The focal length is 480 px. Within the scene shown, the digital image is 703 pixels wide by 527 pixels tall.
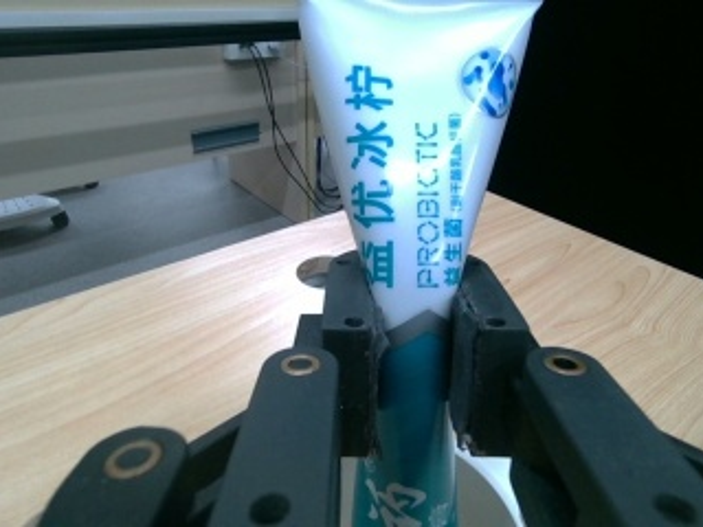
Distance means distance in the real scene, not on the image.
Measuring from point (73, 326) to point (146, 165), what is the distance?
1066 mm

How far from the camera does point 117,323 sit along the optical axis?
1.062 ft

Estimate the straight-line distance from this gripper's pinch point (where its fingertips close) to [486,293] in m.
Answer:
0.03

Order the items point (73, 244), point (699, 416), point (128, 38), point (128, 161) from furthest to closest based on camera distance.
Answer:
point (73, 244), point (128, 161), point (128, 38), point (699, 416)

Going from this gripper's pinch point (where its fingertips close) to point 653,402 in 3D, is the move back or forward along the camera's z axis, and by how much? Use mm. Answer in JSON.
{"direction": "forward", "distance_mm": 166}

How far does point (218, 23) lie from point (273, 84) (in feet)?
1.55

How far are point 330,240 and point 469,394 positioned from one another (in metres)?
0.36

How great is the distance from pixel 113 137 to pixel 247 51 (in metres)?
0.42

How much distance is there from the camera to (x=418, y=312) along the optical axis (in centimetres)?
9.0

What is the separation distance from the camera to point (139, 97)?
1191 mm

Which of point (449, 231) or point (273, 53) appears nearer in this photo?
point (449, 231)

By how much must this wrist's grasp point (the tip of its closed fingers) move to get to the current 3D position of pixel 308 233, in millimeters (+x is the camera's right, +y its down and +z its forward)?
(-50, -35, 328)

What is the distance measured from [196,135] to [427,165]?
1.36m

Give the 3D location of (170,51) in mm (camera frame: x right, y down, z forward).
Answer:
(-451, -529, 1187)

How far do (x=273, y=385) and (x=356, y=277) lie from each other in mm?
32

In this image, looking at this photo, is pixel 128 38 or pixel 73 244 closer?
pixel 128 38

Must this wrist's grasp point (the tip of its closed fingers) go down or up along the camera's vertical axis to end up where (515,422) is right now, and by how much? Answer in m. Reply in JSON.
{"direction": "down", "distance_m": 0.019}

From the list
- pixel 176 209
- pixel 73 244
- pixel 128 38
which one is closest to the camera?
pixel 128 38

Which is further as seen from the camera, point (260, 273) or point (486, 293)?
point (260, 273)

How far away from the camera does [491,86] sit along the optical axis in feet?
0.26

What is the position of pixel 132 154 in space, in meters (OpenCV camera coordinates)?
(-0.567, -0.283, 1.241)

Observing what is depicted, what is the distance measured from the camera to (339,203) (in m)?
1.79

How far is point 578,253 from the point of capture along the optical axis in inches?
16.98

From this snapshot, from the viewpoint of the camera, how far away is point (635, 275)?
0.40 meters

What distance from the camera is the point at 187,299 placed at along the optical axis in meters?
0.35

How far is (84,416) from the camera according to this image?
10.21 inches

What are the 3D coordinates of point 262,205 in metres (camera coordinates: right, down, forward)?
(-0.337, -0.222, 1.822)
